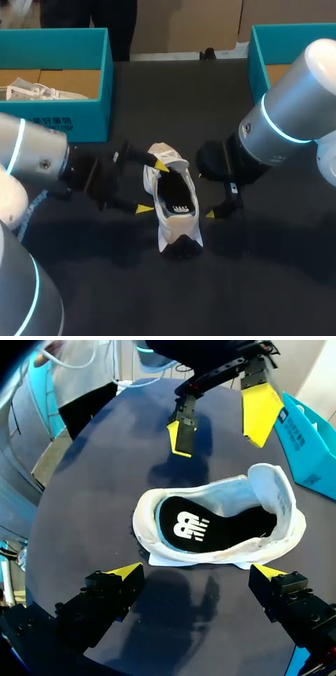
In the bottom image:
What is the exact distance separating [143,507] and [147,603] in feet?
0.519

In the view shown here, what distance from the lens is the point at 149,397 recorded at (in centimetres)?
44.0

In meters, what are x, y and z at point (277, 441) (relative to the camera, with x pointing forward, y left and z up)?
(0.345, -0.342, 0.227)

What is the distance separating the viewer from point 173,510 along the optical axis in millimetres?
147

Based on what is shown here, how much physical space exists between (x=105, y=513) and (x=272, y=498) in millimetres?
257

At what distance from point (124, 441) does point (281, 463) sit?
1.370ft

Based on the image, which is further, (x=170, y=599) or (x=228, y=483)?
(x=170, y=599)

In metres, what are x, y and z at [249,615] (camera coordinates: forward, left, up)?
(0.171, -0.127, -0.183)

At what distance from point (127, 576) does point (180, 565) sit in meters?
0.143

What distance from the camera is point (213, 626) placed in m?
0.170

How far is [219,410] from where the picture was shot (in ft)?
1.307

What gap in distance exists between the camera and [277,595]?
51 mm

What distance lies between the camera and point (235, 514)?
0.181 meters

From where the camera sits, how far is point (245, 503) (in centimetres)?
16.3

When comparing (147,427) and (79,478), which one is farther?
(147,427)

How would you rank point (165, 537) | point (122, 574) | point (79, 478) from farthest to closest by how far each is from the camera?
1. point (79, 478)
2. point (165, 537)
3. point (122, 574)

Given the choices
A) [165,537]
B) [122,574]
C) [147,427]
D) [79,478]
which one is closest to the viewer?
[122,574]

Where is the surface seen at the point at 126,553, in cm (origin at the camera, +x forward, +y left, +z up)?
(22.5, 7.0, -7.1)

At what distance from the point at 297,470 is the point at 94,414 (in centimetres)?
67.7

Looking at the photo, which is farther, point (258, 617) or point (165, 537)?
point (258, 617)

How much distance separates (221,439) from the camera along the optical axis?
329mm

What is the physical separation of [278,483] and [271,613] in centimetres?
10.1

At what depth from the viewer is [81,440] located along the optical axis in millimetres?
347
